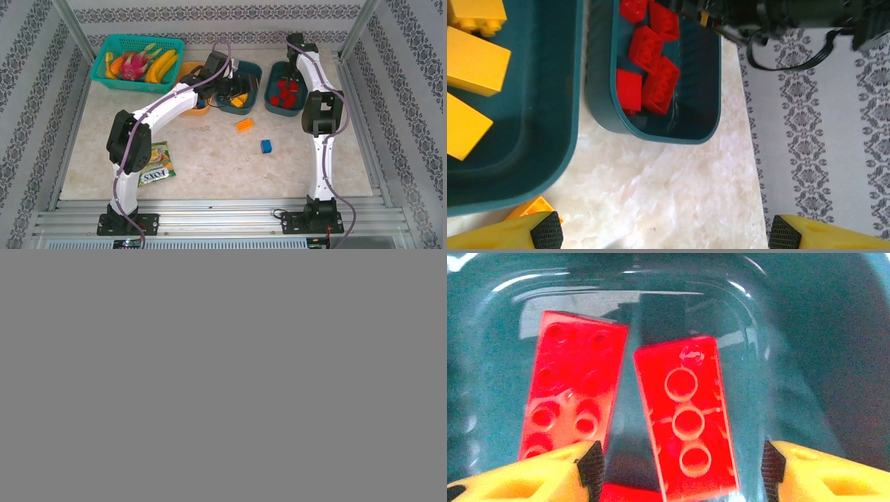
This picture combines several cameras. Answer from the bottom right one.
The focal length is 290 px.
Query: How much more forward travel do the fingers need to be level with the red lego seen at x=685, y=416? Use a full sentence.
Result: The red lego seen at x=685, y=416 lies ahead of the gripper tips, along the gripper axis, by 0.9in.
